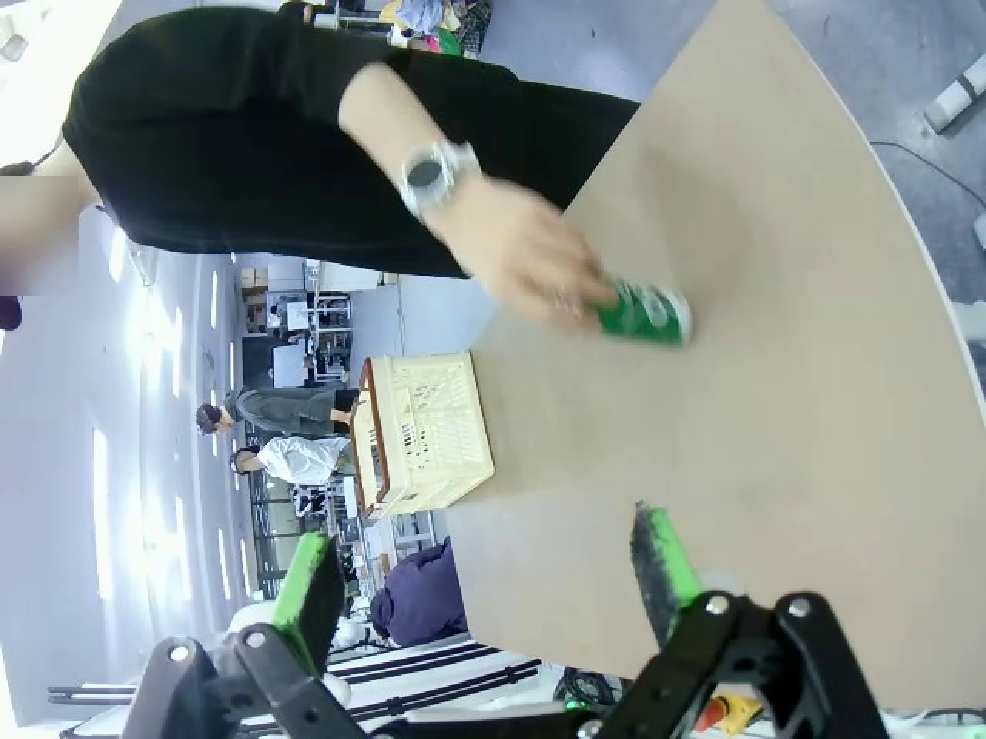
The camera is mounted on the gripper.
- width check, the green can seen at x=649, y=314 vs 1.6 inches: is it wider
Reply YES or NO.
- YES
